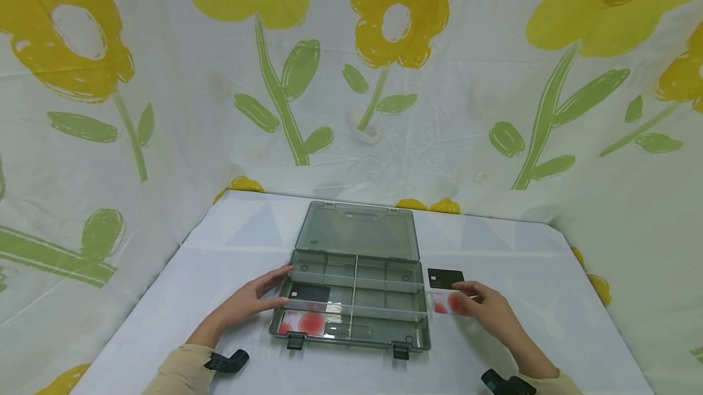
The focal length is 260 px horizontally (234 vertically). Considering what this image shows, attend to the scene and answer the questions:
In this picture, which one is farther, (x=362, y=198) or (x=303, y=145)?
(x=362, y=198)

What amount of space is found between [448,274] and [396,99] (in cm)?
47.3

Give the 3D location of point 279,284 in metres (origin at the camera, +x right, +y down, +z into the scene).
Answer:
(-0.157, 0.207, 0.549)

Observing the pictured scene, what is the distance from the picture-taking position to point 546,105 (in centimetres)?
54.5

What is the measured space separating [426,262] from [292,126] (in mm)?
505

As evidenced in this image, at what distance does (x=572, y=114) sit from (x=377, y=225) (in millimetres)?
517

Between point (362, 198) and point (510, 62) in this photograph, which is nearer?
point (510, 62)

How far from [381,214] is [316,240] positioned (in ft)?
0.684

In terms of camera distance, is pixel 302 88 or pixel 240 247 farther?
pixel 240 247

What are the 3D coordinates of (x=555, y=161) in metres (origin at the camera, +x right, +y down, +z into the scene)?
(0.496, -0.096, 0.632)

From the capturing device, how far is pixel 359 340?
0.498 meters

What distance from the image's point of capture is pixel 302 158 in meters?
0.706

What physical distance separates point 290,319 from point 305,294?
61 millimetres

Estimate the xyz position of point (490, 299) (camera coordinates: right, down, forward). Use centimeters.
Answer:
(24.6, 20.6, 46.3)

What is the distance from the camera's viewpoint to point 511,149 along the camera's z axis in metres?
0.623

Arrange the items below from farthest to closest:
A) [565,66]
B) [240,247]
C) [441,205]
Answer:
[441,205]
[240,247]
[565,66]

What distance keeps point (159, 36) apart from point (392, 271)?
27.08 inches

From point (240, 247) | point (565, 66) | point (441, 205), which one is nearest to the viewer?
point (565, 66)

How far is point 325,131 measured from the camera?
0.648m

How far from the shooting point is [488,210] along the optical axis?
761 millimetres

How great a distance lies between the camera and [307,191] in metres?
0.793

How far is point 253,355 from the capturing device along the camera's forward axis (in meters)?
0.473

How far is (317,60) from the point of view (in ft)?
1.749
